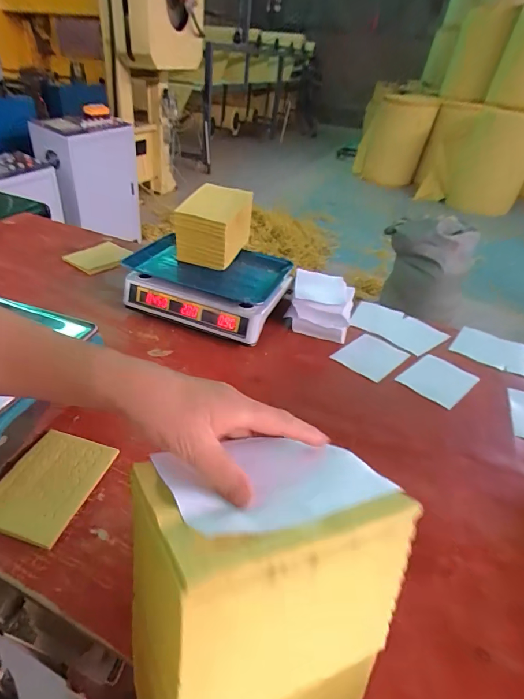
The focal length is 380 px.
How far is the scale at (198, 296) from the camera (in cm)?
91.8
